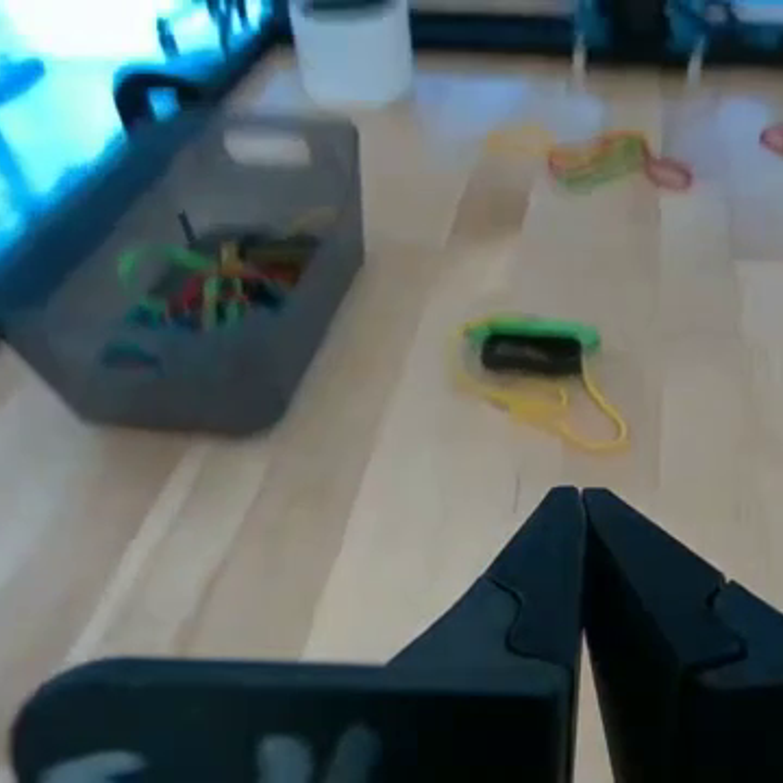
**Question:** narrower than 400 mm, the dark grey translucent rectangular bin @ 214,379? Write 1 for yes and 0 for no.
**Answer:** 1

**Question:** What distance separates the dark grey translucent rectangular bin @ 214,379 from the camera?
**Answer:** 32.0 cm, roughly.

